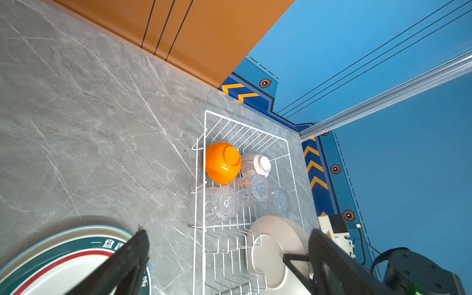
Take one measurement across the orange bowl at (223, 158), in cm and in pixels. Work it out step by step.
Real size ~ 9.4 cm
Opposite edges: (205, 163), (241, 163)
Size in pixels = 241 - 205 = 36 px
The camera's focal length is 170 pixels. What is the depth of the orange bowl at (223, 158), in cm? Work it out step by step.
Depth = focal length * real size / size in pixels = 170 * 9.4 / 36 = 44.4 cm
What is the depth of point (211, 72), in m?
0.59
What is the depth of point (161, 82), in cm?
48.0
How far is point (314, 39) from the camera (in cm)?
49.6
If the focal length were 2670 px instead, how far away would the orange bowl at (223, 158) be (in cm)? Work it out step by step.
Depth = focal length * real size / size in pixels = 2670 * 9.4 / 36 = 697.2 cm
